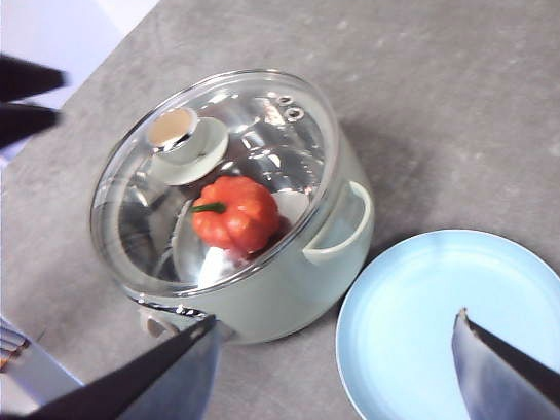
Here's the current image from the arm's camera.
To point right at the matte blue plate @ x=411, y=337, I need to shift 0.068 m to the right and 0.163 m down.
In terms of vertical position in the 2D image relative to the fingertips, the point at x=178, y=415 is further down.
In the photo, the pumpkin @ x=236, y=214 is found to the left of the gripper.
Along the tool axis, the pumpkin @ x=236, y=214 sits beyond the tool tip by 0.276 m.
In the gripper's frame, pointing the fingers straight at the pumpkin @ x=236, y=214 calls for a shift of 0.088 m to the left and 0.058 m down.
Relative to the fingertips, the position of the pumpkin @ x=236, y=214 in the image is higher.
